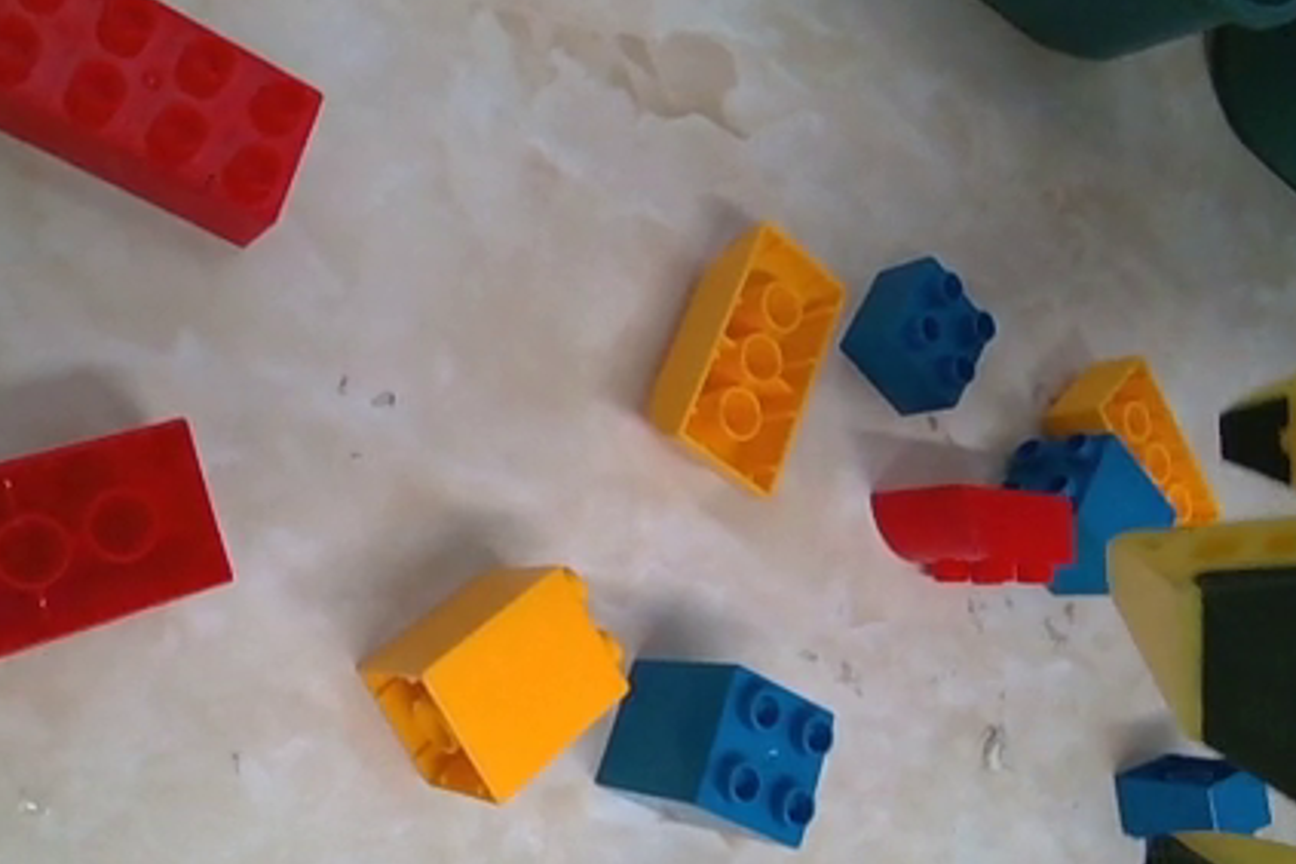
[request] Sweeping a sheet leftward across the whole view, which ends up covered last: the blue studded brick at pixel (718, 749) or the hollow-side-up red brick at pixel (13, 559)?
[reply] the hollow-side-up red brick
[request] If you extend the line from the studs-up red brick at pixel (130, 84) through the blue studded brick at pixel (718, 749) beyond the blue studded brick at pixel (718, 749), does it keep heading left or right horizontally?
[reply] right
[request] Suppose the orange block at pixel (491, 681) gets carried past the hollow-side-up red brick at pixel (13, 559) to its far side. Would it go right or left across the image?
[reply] left
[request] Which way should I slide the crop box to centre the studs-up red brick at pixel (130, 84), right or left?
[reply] left
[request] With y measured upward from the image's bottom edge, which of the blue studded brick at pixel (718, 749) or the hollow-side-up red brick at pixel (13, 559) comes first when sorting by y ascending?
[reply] the blue studded brick
